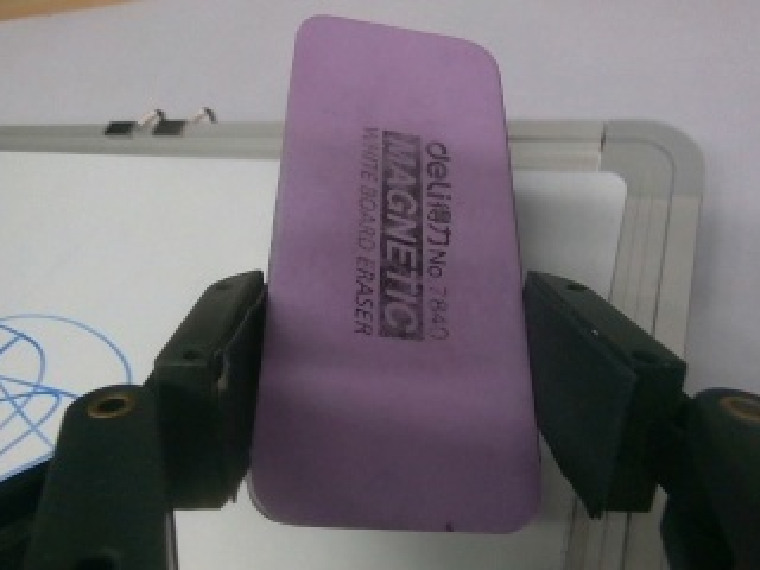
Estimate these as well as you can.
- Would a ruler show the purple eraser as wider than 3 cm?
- Yes
